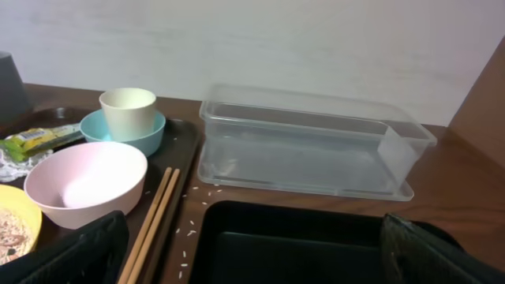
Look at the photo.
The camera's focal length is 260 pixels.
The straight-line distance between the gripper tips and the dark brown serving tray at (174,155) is 333 mm.
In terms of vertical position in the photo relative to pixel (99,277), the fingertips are further up.
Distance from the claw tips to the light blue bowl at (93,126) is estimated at 375 mm.
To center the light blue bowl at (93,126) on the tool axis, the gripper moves 237 mm to the left and 68 mm down.
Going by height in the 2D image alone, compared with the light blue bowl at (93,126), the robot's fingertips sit lower.
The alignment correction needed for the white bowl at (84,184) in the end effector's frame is 206 mm to the left and 109 mm down.
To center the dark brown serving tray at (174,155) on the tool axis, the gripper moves 121 mm to the left and 118 mm down.
